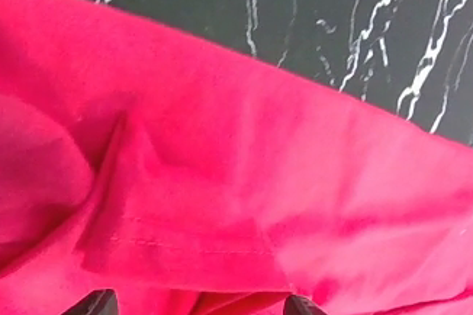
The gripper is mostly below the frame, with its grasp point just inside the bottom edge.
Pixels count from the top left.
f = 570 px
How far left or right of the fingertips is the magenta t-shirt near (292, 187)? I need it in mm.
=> right by 38
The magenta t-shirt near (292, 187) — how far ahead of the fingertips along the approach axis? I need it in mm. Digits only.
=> 91
